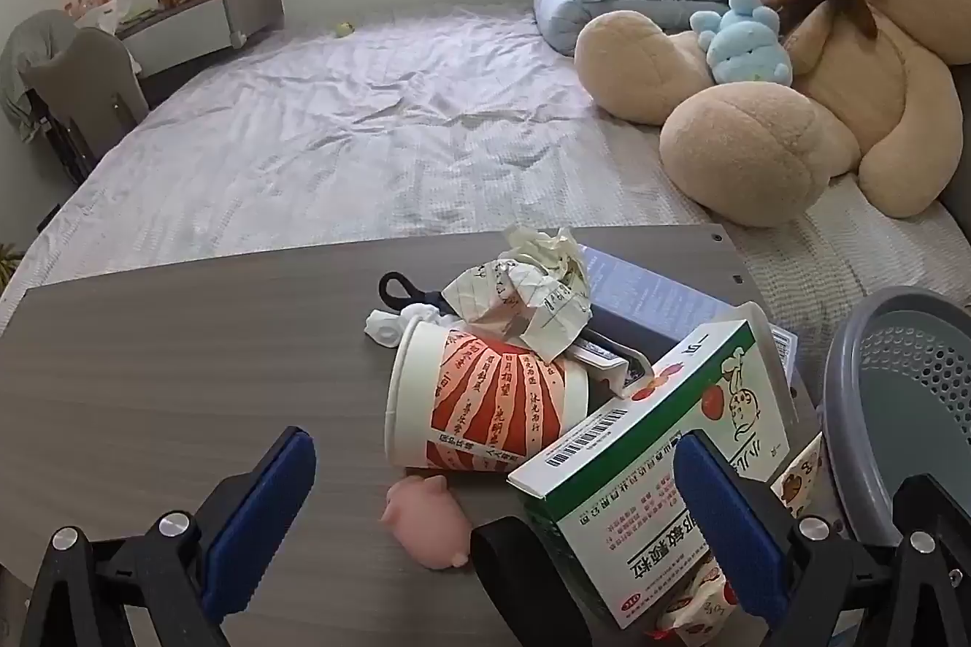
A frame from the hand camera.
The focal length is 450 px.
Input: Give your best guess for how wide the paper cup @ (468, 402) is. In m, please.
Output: Approximately 0.072 m.
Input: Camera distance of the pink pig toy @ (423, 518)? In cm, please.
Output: It's 17.4 cm away.
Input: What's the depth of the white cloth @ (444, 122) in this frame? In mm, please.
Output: It's 679 mm away.
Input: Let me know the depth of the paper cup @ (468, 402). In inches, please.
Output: The depth is 6.8 in.
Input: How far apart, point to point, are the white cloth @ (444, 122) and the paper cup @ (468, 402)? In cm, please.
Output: Straight line: 61.1 cm.
